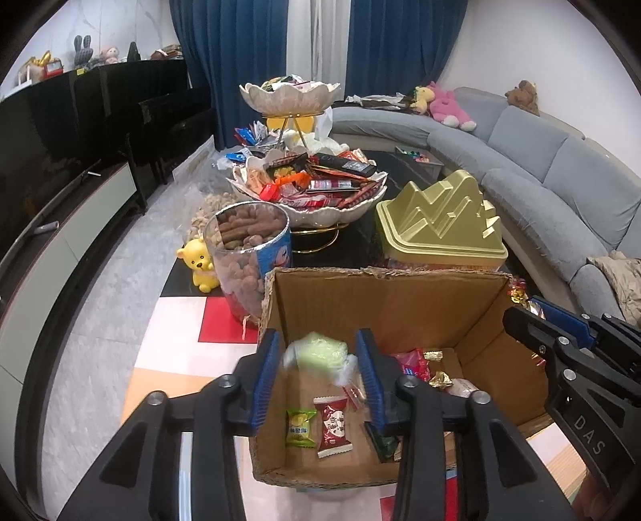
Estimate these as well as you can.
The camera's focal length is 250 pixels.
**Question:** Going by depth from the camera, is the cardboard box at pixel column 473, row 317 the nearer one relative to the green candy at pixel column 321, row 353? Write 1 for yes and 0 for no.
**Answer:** 0

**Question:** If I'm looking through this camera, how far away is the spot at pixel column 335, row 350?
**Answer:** The camera's distance to the spot at pixel column 335, row 350 comes out to 4.7 inches.

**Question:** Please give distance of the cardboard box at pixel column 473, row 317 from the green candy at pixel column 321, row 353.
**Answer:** The Euclidean distance from the cardboard box at pixel column 473, row 317 to the green candy at pixel column 321, row 353 measures 8.3 inches.

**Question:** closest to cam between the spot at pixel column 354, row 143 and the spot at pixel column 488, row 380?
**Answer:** Comparing how far the spot at pixel column 354, row 143 and the spot at pixel column 488, row 380 are from the camera, the nearer is the spot at pixel column 488, row 380.

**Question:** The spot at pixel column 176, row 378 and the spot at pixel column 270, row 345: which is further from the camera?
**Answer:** Seen from the camera, of the spot at pixel column 176, row 378 and the spot at pixel column 270, row 345 the further one is the spot at pixel column 176, row 378.

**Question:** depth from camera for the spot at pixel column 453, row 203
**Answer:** The spot at pixel column 453, row 203 has a depth from the camera of 10.9 inches.

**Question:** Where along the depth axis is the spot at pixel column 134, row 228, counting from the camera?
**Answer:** The camera's distance to the spot at pixel column 134, row 228 comes out to 47.5 inches.

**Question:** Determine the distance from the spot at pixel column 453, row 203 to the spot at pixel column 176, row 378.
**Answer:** As the crow flies, the spot at pixel column 453, row 203 to the spot at pixel column 176, row 378 is 16.7 inches.

